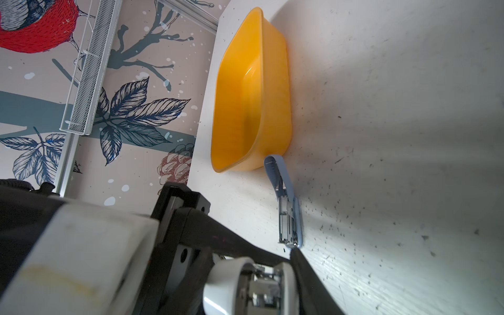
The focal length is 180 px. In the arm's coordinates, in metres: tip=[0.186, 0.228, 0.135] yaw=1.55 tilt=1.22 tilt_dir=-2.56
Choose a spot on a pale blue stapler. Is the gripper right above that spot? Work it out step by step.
Pale blue stapler: pixel (286, 201)
Going straight down, the gripper lands at: (249, 255)
Error right in the image ≈ -0.073 m (measured in the arm's xy plane; from this camera angle, the point appears right of the landing spot)
Error up in the image ≈ 0.046 m
Image right, in the arm's axes = (cos(yaw), sin(yaw)) = (cos(1.55), sin(1.55)) = (0.021, 1.000)
Image up, in the arm's axes = (-sin(yaw), cos(yaw)) = (-1.000, 0.021)
Move = error right · image right + error up · image up = -0.073 · (0.021, 1.000) + 0.046 · (-1.000, 0.021) = (-0.048, -0.072) m
Goal = tip + move = (0.186, 0.228) + (-0.048, -0.072) = (0.138, 0.156) m
Distance to move = √((-0.048)² + (-0.072)²) = 0.087 m
Lined up (within 0.02 m)? 0.087 ≥ 0.02, so no
